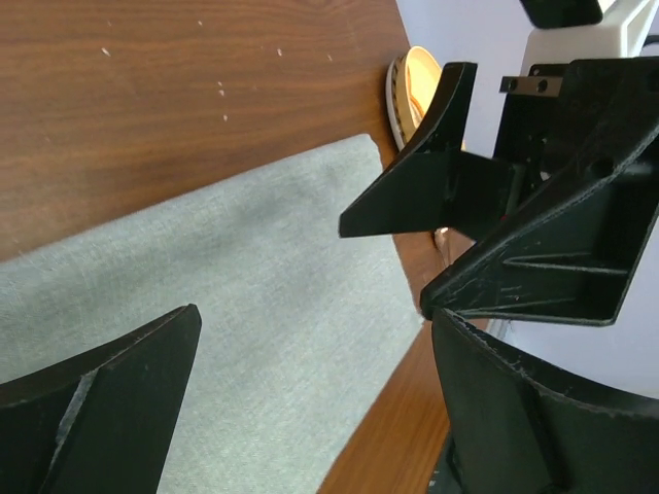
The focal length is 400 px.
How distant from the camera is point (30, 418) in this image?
6.6 centimetres

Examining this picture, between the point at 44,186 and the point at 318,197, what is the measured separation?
0.22m

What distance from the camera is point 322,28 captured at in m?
0.43

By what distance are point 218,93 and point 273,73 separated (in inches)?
2.87

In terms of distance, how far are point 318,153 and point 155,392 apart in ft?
0.99

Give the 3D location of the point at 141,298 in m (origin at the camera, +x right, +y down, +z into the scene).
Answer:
(-0.109, 0.027, 0.224)

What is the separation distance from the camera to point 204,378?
9.68 inches

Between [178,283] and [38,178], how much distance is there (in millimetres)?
89

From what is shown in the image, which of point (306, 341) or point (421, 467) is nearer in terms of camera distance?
point (306, 341)

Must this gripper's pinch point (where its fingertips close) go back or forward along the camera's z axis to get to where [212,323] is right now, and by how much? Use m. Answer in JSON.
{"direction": "forward", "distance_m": 0.109}

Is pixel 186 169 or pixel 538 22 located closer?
pixel 538 22

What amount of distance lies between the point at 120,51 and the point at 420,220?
0.684ft

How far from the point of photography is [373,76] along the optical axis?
503 mm

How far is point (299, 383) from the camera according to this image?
31.0 cm

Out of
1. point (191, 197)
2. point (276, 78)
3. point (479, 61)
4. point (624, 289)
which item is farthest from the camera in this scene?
point (479, 61)

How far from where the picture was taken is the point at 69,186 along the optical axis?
204mm

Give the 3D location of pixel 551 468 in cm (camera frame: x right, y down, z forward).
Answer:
(3.7, 3.8, 6.9)

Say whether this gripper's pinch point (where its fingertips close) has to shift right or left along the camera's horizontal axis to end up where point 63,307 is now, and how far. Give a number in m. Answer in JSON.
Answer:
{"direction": "left", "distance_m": 0.124}

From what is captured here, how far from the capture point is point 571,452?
0.06 meters

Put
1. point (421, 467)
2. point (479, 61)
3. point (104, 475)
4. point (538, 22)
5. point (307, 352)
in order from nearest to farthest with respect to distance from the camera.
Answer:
point (104, 475)
point (538, 22)
point (307, 352)
point (421, 467)
point (479, 61)

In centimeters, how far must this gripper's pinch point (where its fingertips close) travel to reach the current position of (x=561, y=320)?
9.9

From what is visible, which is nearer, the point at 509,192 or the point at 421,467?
the point at 509,192

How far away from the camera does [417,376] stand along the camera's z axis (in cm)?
46.9

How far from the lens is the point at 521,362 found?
93mm

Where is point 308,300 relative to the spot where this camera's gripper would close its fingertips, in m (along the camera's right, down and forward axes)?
(-0.015, 0.017, 0.187)

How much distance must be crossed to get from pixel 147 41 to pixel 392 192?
185 mm

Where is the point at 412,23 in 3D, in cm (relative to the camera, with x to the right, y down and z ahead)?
(12.9, -38.3, 67.1)
